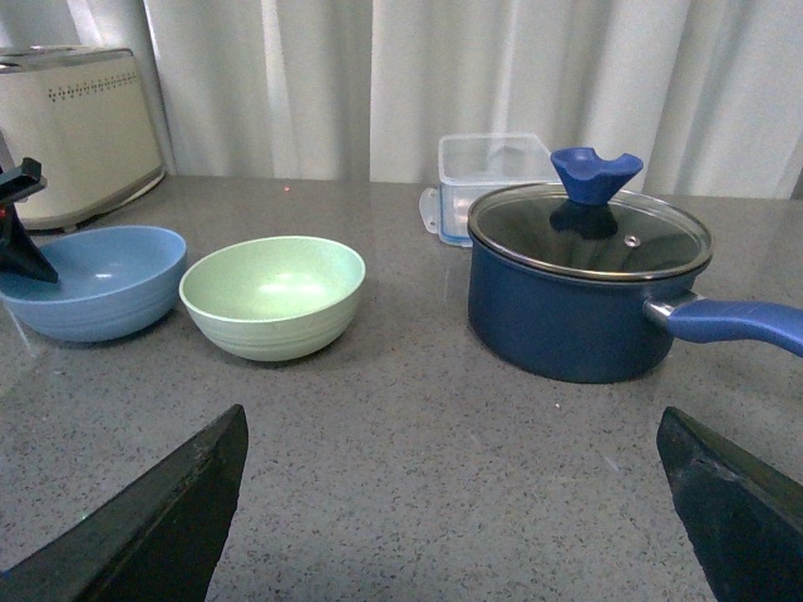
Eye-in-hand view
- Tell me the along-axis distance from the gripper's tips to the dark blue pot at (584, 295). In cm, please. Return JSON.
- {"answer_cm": 18.7}
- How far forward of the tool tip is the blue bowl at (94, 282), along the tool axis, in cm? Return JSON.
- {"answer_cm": 30.5}
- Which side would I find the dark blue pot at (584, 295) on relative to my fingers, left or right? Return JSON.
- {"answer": "right"}
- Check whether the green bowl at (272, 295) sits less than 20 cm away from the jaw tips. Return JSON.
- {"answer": false}
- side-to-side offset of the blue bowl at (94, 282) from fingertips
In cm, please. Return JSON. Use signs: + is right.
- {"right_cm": -27.5}
